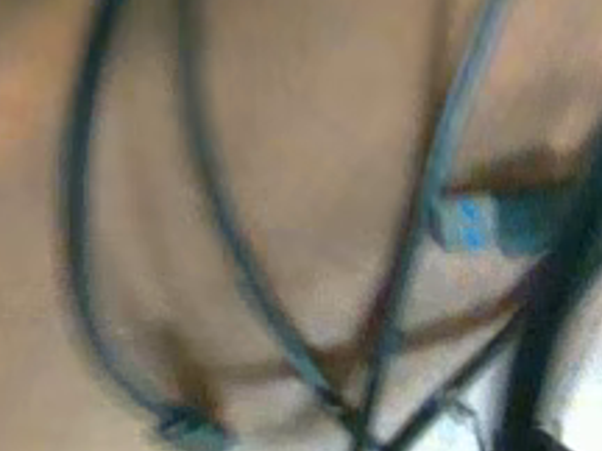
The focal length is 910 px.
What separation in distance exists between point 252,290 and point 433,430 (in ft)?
0.16

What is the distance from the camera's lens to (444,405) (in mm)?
206

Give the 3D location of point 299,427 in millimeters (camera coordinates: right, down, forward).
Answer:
(-1, 45, 207)

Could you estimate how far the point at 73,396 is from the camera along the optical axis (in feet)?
0.68

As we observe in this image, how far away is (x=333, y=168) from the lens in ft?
0.66

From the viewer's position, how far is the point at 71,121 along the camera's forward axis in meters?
0.20

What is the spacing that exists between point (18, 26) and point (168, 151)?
45 mm

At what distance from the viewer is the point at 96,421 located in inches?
8.13

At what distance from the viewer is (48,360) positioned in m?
0.20

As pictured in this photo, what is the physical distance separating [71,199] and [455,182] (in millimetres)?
85

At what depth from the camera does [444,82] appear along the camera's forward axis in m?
0.20

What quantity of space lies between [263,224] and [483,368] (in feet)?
0.19

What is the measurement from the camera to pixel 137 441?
0.21m

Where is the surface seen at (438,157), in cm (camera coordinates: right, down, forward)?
(2.9, -1.5, 20.1)

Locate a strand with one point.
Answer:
(511,446)
